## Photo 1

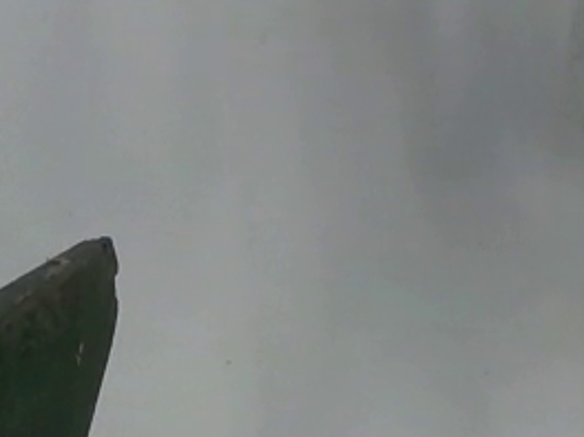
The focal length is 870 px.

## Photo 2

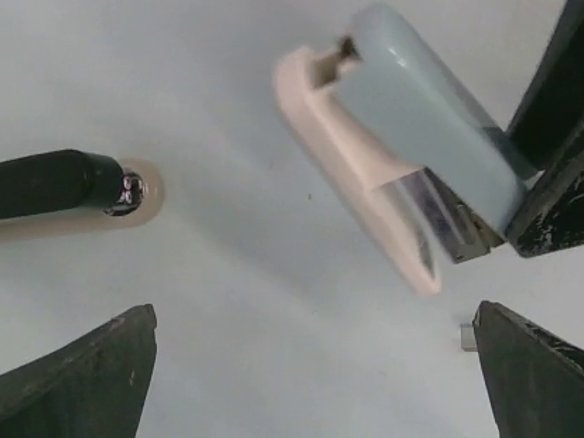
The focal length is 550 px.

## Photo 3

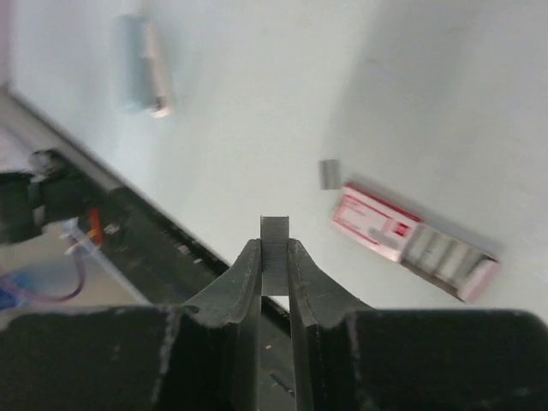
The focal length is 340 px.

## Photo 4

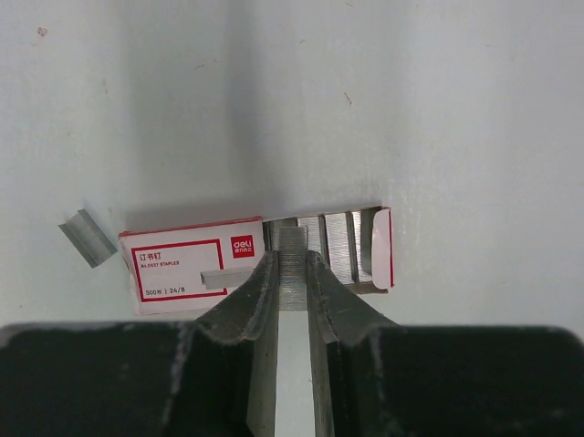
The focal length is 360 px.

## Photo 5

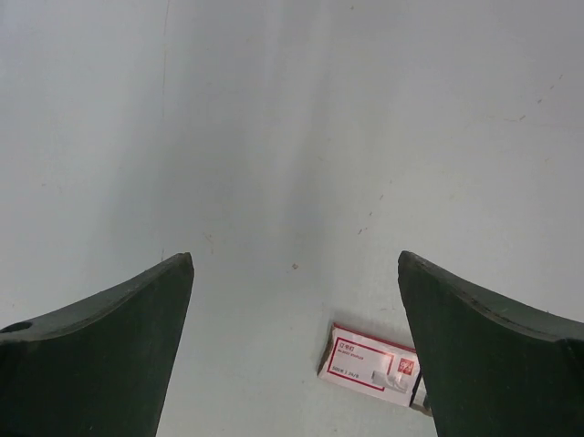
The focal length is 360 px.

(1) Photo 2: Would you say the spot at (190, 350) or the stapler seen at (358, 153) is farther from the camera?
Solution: spot at (190, 350)
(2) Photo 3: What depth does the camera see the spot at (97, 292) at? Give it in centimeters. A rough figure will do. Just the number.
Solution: 56
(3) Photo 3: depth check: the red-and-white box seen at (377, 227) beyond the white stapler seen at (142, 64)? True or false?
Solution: false
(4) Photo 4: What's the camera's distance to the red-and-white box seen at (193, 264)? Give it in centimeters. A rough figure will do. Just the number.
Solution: 17
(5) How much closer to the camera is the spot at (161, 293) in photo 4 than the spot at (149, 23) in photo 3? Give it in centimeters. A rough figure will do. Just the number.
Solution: 21
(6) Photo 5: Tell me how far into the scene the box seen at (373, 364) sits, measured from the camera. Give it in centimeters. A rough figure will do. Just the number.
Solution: 26
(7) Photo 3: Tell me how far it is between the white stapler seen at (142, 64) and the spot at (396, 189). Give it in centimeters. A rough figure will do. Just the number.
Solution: 29
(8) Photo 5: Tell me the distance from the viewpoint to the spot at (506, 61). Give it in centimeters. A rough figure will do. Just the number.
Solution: 28
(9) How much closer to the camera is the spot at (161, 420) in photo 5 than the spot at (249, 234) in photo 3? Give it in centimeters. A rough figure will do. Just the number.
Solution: 10
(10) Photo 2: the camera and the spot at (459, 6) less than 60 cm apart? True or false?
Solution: true
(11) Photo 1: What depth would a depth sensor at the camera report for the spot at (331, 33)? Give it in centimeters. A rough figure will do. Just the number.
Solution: 31
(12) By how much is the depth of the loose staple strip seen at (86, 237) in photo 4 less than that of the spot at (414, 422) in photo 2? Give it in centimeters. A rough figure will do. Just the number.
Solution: 10
